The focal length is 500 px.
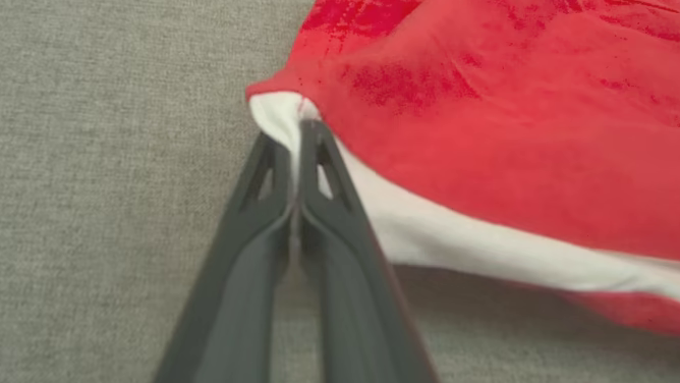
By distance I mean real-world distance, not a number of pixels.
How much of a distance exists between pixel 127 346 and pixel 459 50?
0.145 meters

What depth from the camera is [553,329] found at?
0.509 ft

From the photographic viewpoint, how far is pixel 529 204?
149 millimetres

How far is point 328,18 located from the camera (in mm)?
185

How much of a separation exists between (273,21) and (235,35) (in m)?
0.018

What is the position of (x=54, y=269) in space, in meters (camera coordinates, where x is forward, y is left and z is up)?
(0.119, 0.069, -0.020)

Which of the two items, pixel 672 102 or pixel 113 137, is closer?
pixel 113 137

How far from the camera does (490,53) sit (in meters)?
0.197

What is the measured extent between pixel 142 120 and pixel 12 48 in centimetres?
5.1

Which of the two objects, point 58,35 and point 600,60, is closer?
point 58,35

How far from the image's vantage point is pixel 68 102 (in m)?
0.141

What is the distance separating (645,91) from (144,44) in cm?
19.6

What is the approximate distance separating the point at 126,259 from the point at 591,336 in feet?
0.429

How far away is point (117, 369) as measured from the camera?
0.114m

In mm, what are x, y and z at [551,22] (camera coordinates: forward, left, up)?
(224, -93, 74)

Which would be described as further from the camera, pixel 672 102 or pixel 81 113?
pixel 672 102

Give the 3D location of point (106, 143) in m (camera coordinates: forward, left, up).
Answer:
(0.138, 0.067, 0.013)

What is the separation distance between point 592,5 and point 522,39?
0.196 feet

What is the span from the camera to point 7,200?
12.2 centimetres

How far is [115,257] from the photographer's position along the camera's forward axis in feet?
0.409

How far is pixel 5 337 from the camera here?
0.109 metres
